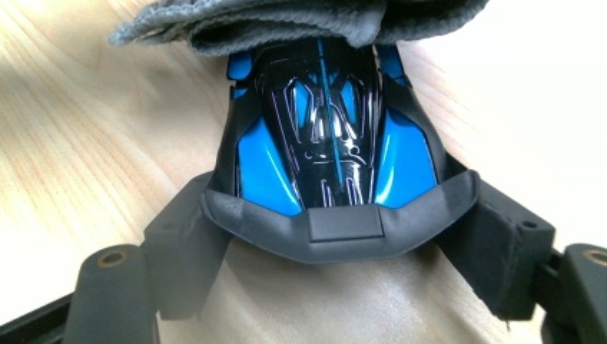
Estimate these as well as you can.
Where along the depth axis is the cloth near [301, 22], counting from the camera?
(A) 16.3 cm
(B) 9.3 cm
(B) 9.3 cm
Depth difference? point [19, 188] vs. point [332, 248].
(A) 1.1 cm
(B) 1.9 cm
(C) 3.2 cm
(D) 5.4 cm
(D) 5.4 cm
Find the depth of point [465, 241].
(A) 7.5 cm
(B) 15.1 cm
(A) 7.5 cm
Under 9 cm from the camera, point [282, 250]?
(A) Yes
(B) No
(A) Yes
